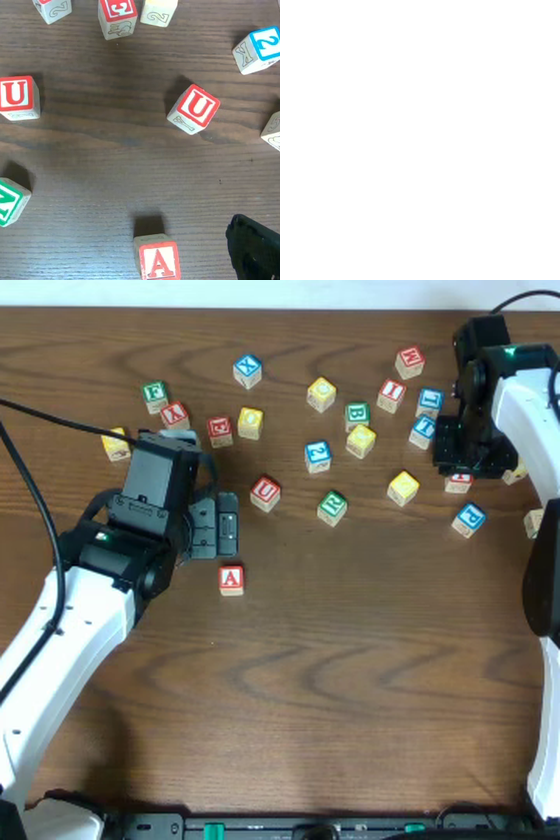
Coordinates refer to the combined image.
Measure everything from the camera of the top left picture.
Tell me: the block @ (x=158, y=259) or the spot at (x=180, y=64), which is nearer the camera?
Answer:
Between the block @ (x=158, y=259) and the spot at (x=180, y=64), the one that comes first in depth is the block @ (x=158, y=259).
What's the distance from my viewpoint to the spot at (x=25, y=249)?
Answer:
From where the picture was taken, the spot at (x=25, y=249) is about 207 mm away.
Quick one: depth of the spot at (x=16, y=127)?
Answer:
In camera coordinates, the spot at (x=16, y=127) has a depth of 222 mm.
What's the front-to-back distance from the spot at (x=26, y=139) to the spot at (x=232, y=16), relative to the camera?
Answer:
Along the viewing axis, the spot at (x=232, y=16) lies beyond the spot at (x=26, y=139) by 60 mm.
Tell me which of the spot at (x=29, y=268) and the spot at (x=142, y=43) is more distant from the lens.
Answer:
Ranking the spot at (x=29, y=268) and the spot at (x=142, y=43) by depth, the farther comes out as the spot at (x=142, y=43).
